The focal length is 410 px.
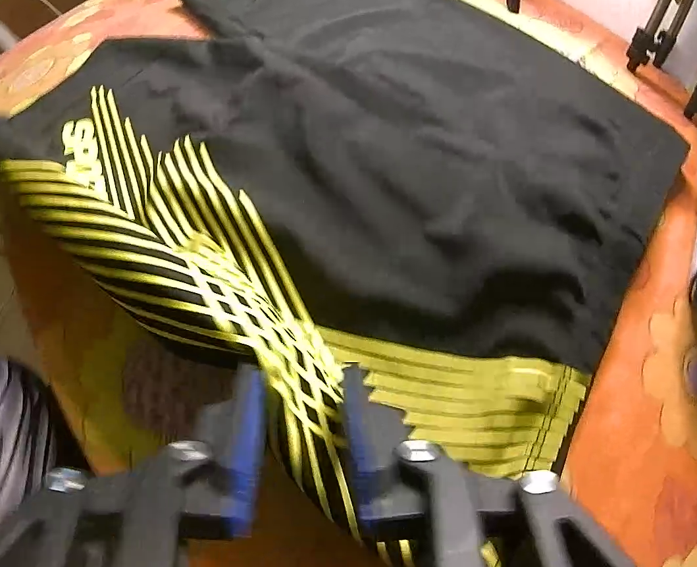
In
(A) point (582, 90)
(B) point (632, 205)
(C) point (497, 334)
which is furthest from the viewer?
(A) point (582, 90)

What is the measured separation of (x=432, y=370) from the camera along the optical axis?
0.573 ft

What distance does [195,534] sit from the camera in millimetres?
64

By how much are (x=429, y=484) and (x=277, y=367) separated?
0.06 metres

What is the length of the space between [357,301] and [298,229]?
4.9 cm

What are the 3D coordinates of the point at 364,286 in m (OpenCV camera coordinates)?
(0.007, 0.001, 0.185)

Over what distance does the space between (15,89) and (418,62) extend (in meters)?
0.43

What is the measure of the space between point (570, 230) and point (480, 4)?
0.31m

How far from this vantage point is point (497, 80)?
26.4 cm

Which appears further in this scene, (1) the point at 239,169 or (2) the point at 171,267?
(1) the point at 239,169

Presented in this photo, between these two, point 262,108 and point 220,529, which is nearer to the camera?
point 220,529

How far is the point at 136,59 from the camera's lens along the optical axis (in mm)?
283

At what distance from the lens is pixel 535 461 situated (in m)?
0.15

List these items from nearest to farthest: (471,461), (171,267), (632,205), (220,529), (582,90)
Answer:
(220,529) < (171,267) < (471,461) < (632,205) < (582,90)

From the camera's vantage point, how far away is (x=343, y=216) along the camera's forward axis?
207mm

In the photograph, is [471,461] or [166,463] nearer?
[166,463]

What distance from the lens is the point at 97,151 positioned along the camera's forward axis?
23.0 cm

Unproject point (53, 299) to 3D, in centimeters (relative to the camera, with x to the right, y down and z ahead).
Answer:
(-16.1, 1.0, 18.2)

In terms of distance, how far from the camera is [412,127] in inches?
9.22

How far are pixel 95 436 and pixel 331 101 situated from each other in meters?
0.23

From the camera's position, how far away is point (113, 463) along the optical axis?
0.486ft

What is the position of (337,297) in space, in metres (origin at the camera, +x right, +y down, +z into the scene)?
(-0.005, 0.006, 0.185)

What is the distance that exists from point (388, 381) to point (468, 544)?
0.12 meters
